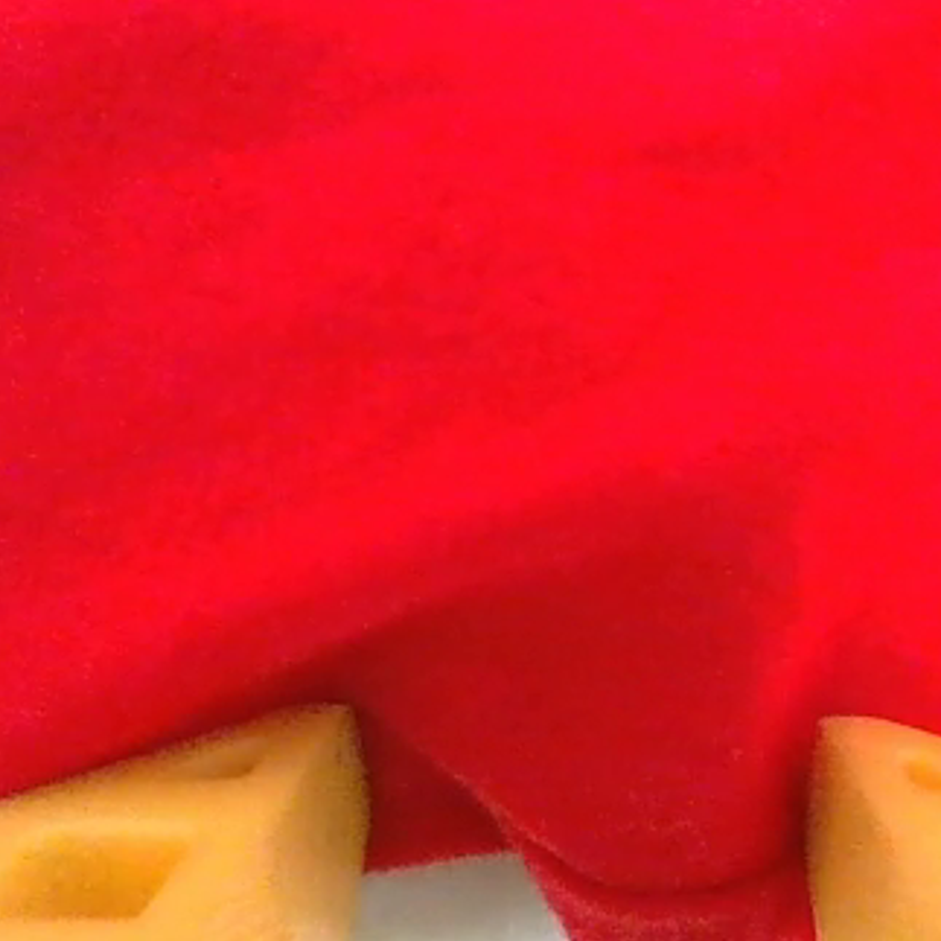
Input: How far should the end effector advance along its axis to be level with the red cloth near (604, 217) (mm)? Number only.
Output: 12
Input: does the gripper's pointing line pass within 20mm of the red cloth
Output: no
